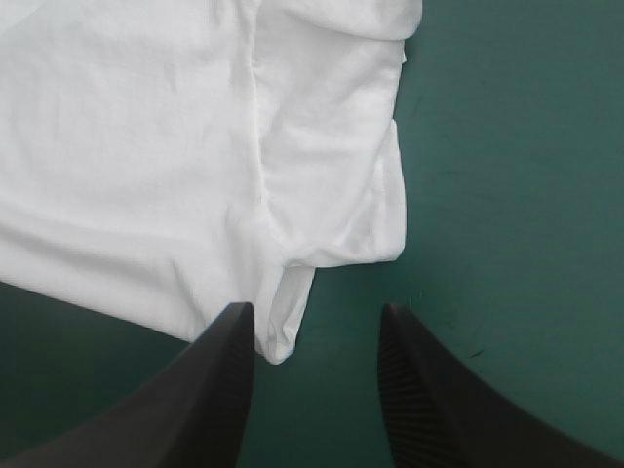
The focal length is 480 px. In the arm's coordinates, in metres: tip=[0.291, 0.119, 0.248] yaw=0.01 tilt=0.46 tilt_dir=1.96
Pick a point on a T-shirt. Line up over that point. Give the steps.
T-shirt: at (322, 195)
Going straight down, the gripper lands at: (361, 284)
Error right in the image ≈ -0.022 m
Error up in the image ≈ 0.052 m
Image right, in the arm's axes = (cos(yaw), sin(yaw)) = (cos(0.01), sin(0.01)) = (1.000, 0.010)
Image up, in the arm's axes = (-sin(yaw), cos(yaw)) = (-0.010, 1.000)
Move = error right × image right + error up × image up = -0.022 × (1.000, 0.010) + 0.052 × (-0.010, 1.000) = (-0.023, 0.052) m
Target = tip + move = (0.291, 0.119) + (-0.023, 0.052) = (0.268, 0.171) m
Distance to move = √((-0.023)² + 0.052²) = 0.057 m
Already lined up (within 0.02 m)? 0.057 ≥ 0.02, so no
